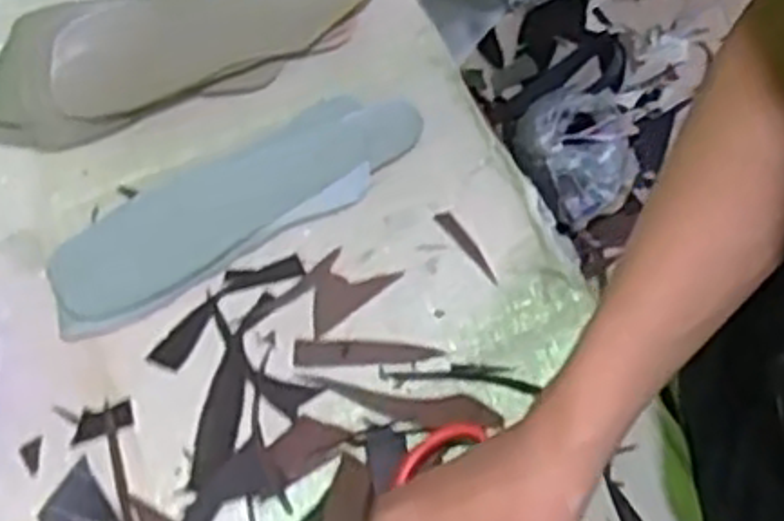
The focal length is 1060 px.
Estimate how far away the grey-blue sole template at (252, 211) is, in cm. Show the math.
Edge pixels: (56, 300), (413, 106)
True size ≈ 31.9 cm
Apparent size = √((413 − 56)² + (300 − 106)²) = 406 px
Distance = focal length × true size / apparent size = 1060 × 31.9 / 406 = 83.3 cm
